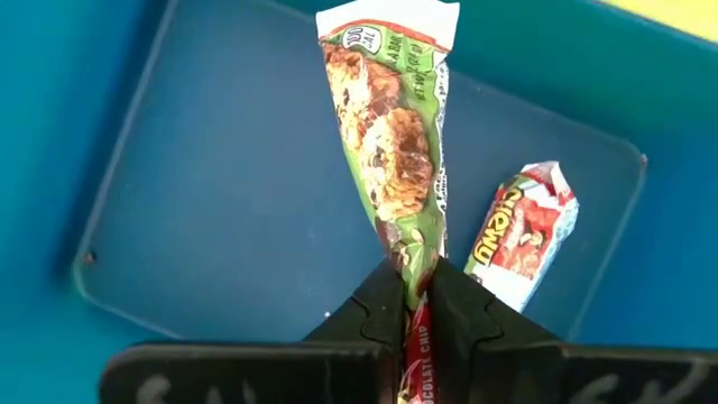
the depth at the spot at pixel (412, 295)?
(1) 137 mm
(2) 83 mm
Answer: (2)
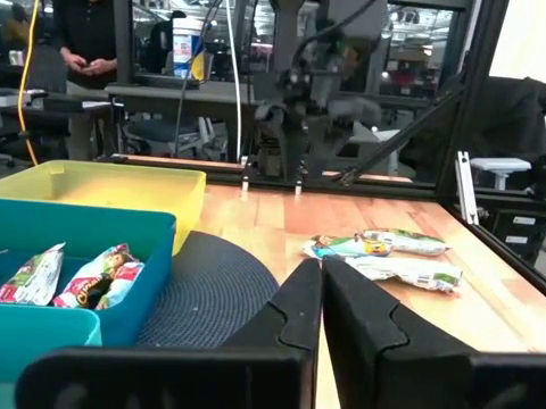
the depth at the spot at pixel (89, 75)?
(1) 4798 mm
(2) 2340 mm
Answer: (2)
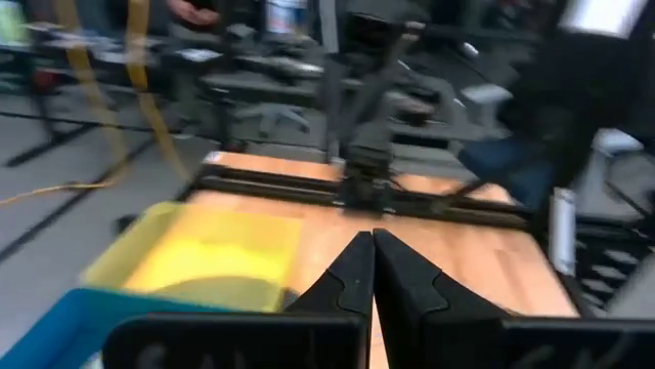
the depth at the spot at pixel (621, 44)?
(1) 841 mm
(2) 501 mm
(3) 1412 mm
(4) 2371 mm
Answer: (2)
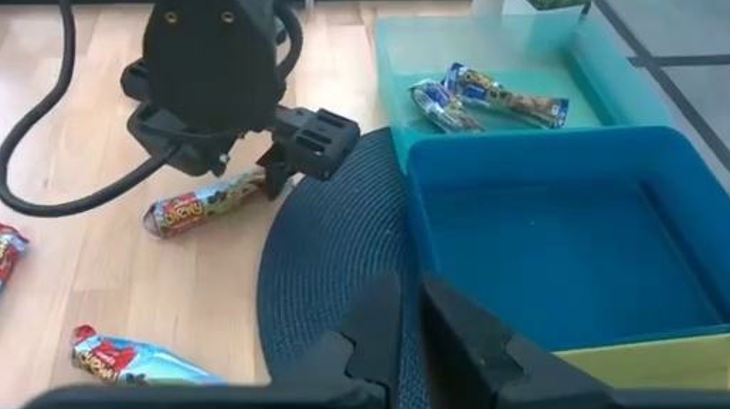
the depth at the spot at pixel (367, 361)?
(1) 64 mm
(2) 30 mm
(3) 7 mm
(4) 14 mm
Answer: (1)
